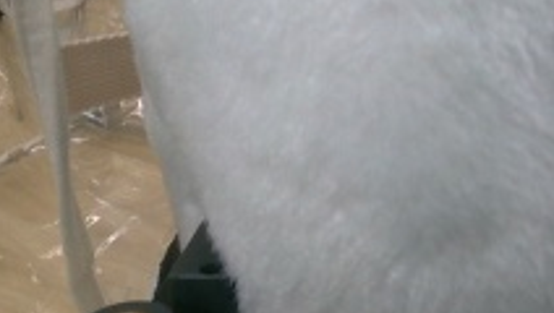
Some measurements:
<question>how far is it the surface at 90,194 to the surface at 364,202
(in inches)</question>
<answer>14.5 inches.</answer>
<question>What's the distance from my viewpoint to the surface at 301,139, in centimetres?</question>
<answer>6.6 centimetres.</answer>
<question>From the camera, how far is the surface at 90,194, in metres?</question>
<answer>0.405 metres.</answer>
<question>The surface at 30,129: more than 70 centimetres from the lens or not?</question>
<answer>No.</answer>
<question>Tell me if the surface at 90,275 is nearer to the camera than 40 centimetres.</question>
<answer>Yes.</answer>
